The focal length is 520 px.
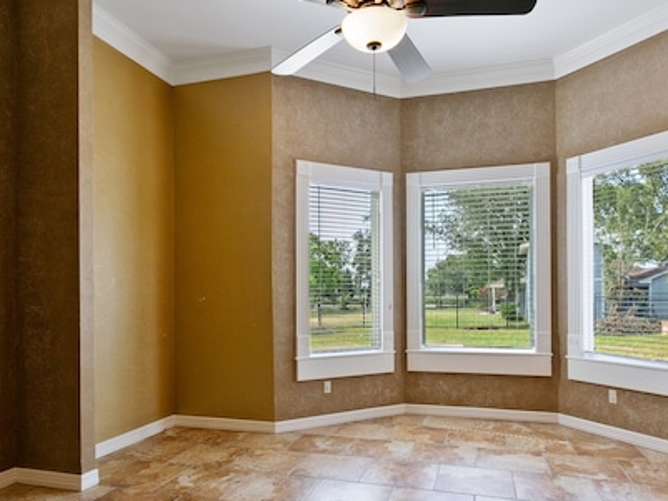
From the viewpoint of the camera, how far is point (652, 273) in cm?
417

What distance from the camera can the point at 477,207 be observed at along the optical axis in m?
5.19

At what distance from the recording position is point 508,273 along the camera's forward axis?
16.6 ft

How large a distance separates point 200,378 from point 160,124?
240 centimetres

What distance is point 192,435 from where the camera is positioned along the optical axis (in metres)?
4.51

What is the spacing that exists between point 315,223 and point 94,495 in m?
2.85

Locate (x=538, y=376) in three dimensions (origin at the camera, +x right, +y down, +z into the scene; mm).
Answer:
(1954, 1216, 4899)

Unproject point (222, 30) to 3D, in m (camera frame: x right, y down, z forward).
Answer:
(-0.93, -1.81, 4.42)

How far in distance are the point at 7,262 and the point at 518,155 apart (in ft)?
14.4

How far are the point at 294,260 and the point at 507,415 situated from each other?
2552 millimetres

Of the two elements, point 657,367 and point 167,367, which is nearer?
point 657,367

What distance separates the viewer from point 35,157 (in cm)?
346

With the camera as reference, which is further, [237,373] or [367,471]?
[237,373]

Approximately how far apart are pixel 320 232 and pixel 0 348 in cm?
274

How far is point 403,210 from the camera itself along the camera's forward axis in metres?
5.34

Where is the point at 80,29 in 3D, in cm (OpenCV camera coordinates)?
(-164, -142, 343)

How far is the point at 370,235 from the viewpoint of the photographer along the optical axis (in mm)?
5198

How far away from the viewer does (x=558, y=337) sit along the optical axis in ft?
16.0

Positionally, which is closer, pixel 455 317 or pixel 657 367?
pixel 657 367

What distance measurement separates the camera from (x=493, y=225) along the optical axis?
5.13m

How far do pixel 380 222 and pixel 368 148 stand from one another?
2.42ft
